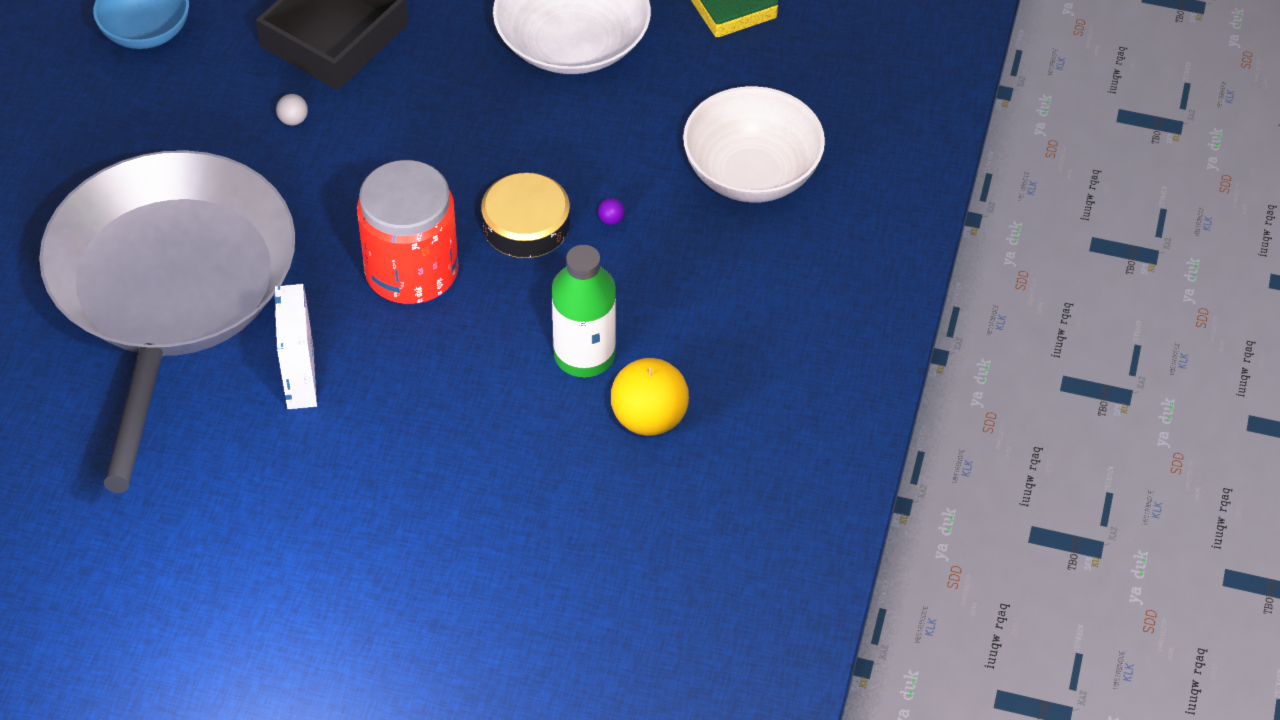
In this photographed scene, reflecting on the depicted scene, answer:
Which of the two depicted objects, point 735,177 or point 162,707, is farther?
point 735,177

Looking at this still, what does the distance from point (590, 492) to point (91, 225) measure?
0.570 m

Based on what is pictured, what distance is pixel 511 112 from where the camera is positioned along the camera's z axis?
8.671ft

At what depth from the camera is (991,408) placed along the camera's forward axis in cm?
340.6

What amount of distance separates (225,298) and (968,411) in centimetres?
123.1

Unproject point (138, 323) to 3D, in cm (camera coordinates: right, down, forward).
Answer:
(-47.3, -3.4, 247.4)

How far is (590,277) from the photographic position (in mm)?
2351

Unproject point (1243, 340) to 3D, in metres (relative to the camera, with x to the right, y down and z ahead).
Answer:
(0.800, -0.026, 3.475)

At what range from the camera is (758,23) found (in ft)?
8.912

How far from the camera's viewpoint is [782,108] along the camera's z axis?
8.538 feet

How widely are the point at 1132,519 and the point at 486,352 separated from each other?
115.6 centimetres

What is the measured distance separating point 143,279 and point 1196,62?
1.834 m

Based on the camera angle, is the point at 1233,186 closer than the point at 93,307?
No

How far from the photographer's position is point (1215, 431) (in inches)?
133.33

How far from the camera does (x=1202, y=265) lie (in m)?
3.551

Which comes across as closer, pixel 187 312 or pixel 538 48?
pixel 187 312

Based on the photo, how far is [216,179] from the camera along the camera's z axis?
8.376 ft

